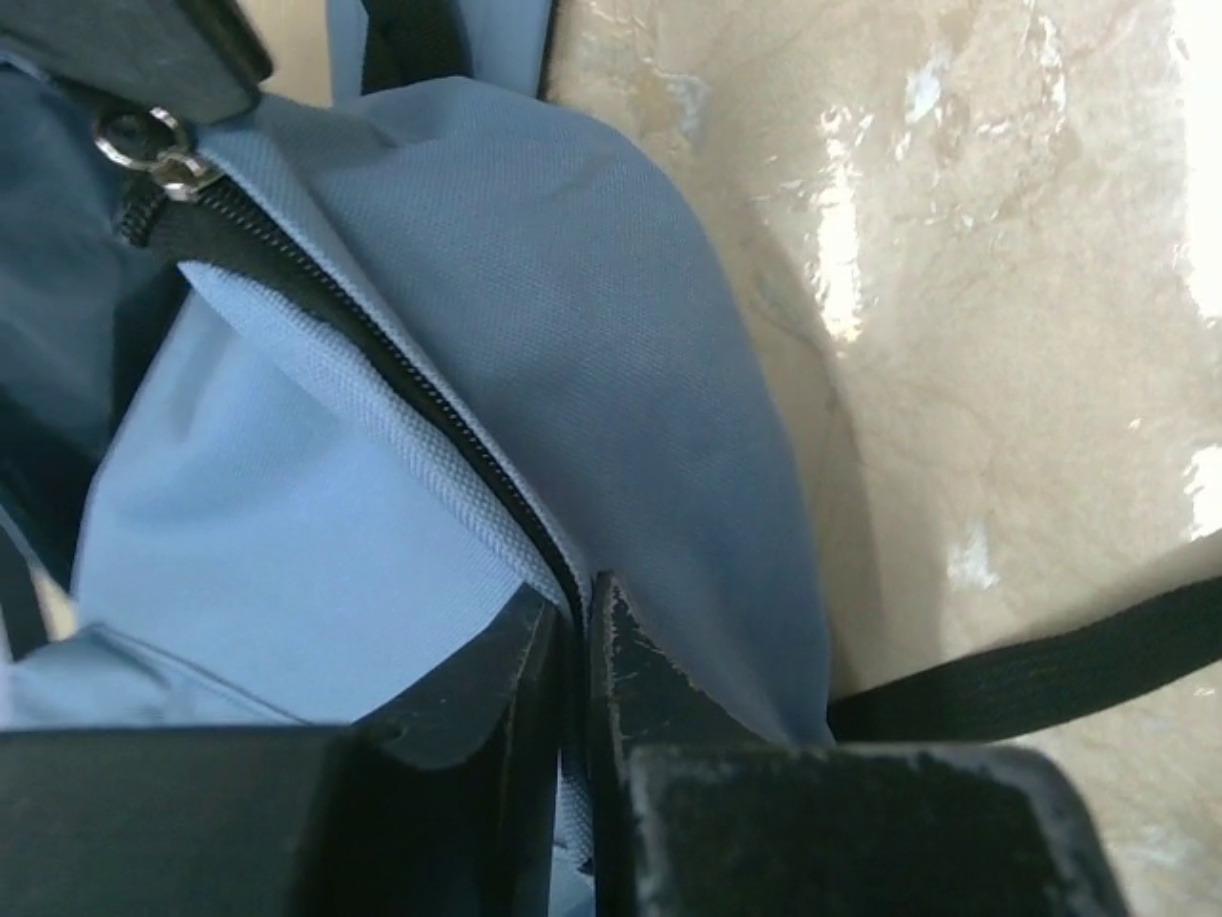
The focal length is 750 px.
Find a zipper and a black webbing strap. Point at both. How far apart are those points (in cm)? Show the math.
Zipper: at (188, 211), depth ≈ 12.8 cm
Black webbing strap: at (1003, 692), depth ≈ 21.6 cm
Gap across the image ≈ 21.7 cm
Depth gap = 21.6 - 12.8 = 8.8 cm
Total distance = sqrt(gap across the image^2 + depth gap^2) = sqrt(21.7^2 + 8.8^2) = 23.4 cm
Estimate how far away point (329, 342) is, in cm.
12.8
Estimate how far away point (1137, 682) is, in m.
0.201
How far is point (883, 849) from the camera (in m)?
0.030
